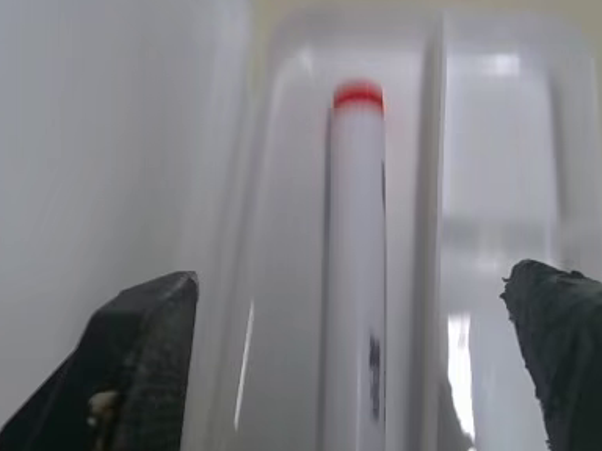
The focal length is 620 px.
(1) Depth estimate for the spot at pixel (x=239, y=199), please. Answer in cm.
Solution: 16.4
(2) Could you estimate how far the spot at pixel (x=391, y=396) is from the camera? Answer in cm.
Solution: 14.7
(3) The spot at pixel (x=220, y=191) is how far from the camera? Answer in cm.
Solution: 16.5
